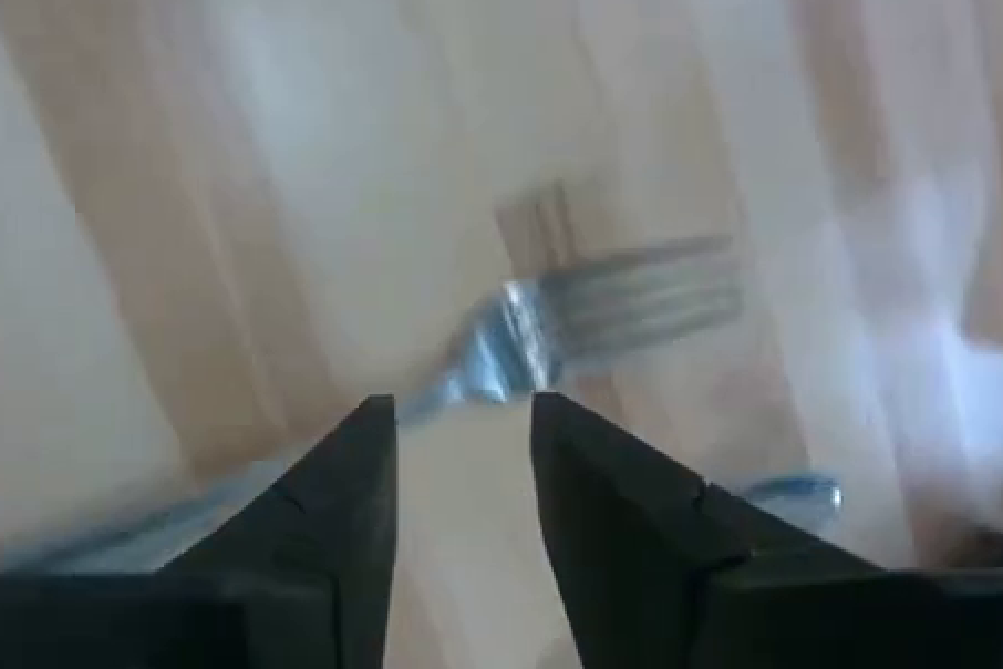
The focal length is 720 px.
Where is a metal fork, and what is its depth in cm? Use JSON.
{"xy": [574, 317], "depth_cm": 19.1}
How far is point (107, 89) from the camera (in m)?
0.140
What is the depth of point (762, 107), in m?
0.222
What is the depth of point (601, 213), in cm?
19.5
